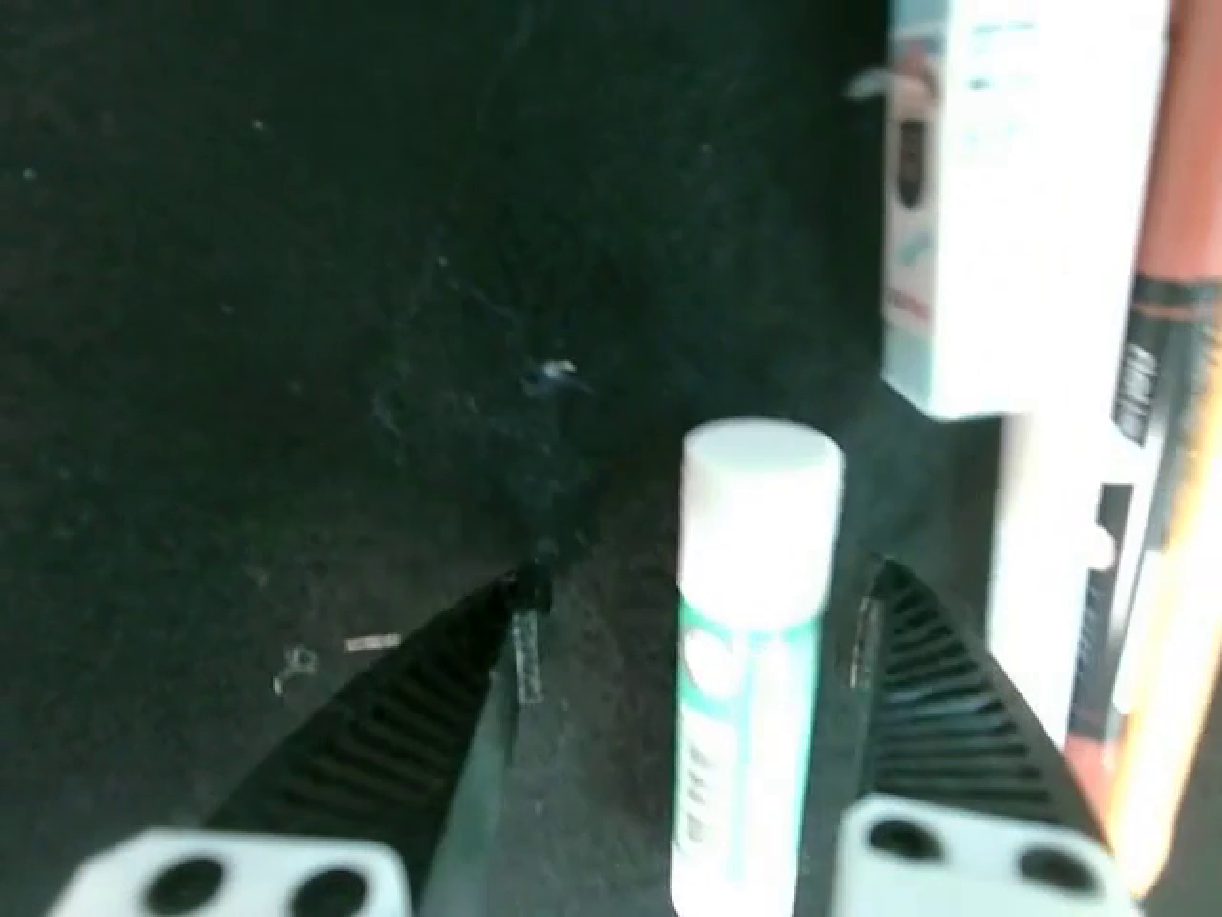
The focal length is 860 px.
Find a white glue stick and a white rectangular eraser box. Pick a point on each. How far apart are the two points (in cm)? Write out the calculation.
White glue stick: at (755, 554), depth ~ 12.2 cm
White rectangular eraser box: at (1012, 190), depth ~ 11.0 cm
Offset in the image plane ~ 5.7 cm
Depth offset = 12.2 - 11.0 = 1.2 cm
Total distance = sqrt(offset in the image plane**2 + depth offset**2) = sqrt(5.7**2 + 1.2**2) = 5.8 cm
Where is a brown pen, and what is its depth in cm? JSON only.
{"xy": [1169, 365], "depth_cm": 12.1}
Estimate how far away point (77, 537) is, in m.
0.137
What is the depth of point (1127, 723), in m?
0.142
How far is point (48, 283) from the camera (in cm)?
12.3
